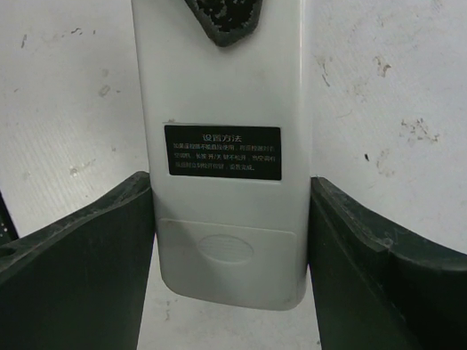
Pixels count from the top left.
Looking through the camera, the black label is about 11.8 centimetres away.
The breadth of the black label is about 1.6 centimetres.
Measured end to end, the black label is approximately 3.6 centimetres.
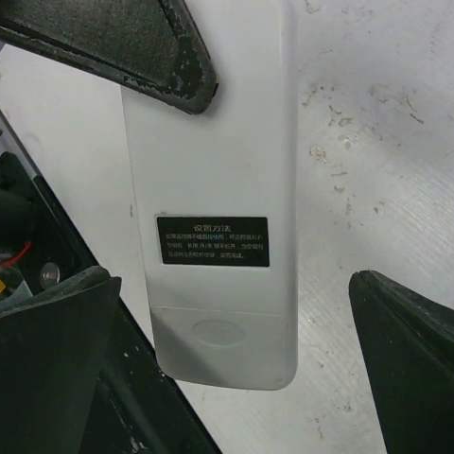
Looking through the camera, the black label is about 13.2 centimetres away.
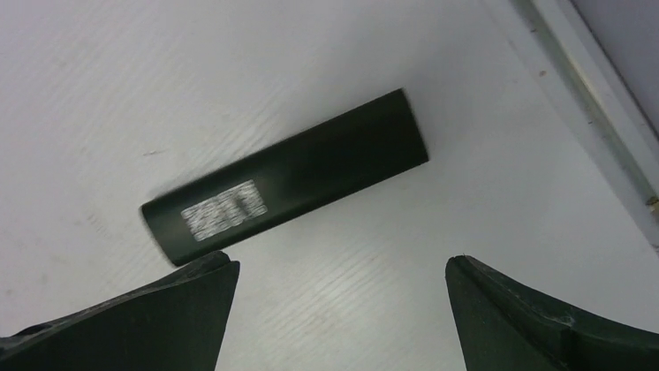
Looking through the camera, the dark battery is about 19.2 centimetres away.
